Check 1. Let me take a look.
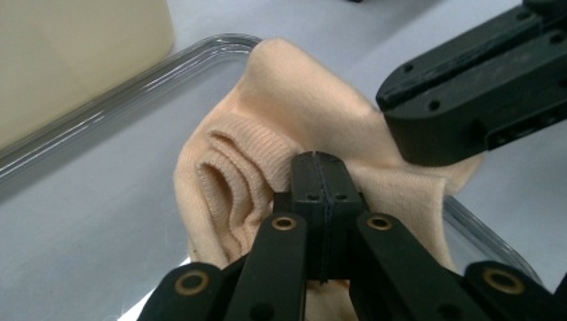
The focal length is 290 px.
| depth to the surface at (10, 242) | 11.1 cm |
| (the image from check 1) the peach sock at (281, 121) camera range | 9.1 cm |
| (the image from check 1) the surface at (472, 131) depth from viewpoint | 7.1 cm |
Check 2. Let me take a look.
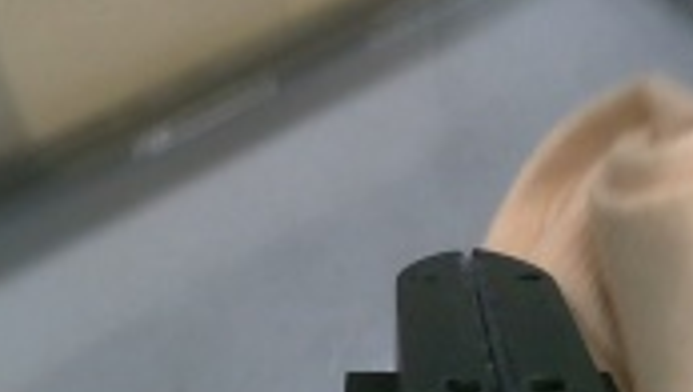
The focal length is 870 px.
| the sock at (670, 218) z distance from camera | 9.2 cm |
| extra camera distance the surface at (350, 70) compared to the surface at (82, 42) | 3.4 cm |
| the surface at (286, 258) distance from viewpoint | 16.3 cm |
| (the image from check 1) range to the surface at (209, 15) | 17.2 cm |
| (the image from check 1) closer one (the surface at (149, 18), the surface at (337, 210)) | the surface at (337, 210) |
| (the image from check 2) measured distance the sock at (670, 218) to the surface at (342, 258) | 8.0 cm |
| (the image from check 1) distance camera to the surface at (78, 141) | 13.1 cm |
